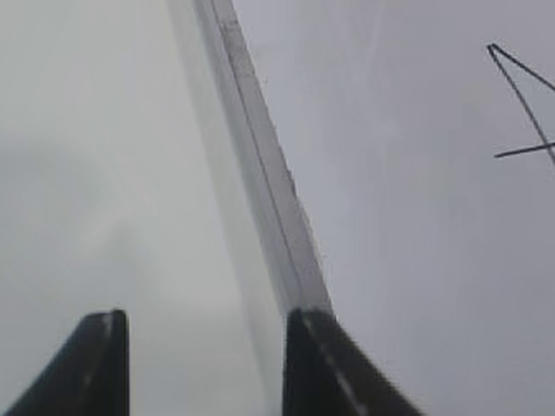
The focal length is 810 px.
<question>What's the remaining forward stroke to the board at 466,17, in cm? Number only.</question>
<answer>34.4</answer>
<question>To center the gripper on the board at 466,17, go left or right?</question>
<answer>right</answer>
